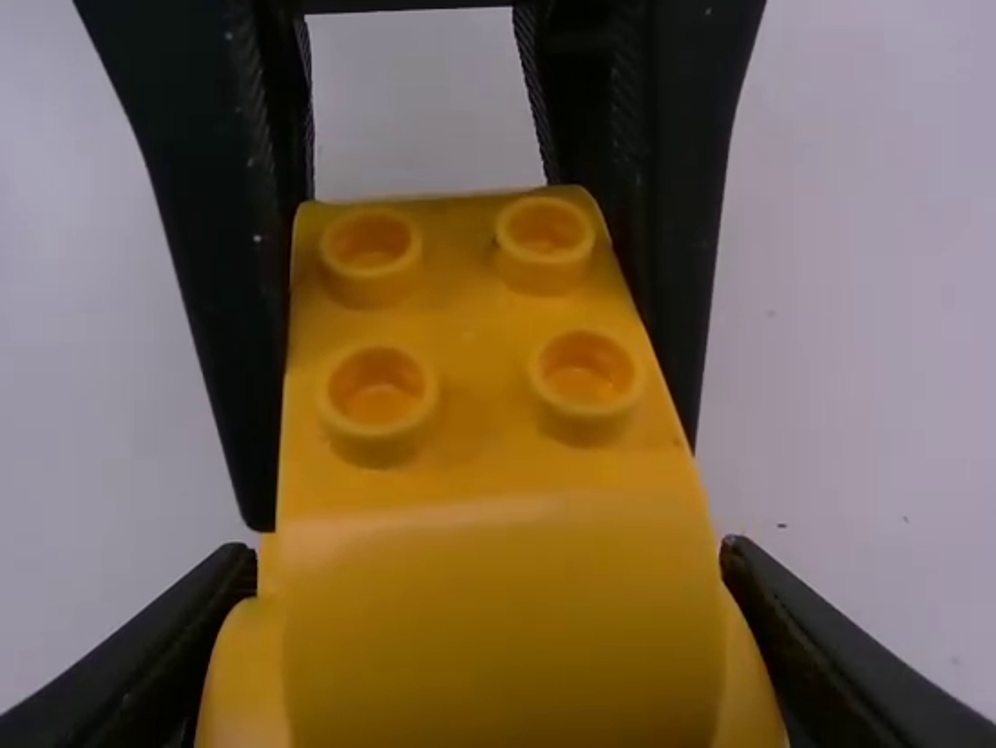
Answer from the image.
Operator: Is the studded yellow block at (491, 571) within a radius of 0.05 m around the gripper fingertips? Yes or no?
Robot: yes
